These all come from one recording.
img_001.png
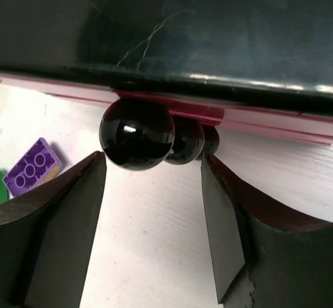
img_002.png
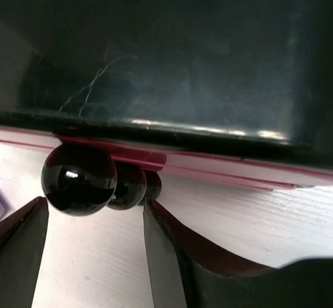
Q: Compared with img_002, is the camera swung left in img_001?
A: yes
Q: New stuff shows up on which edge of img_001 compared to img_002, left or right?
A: left
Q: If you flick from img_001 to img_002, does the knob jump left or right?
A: left
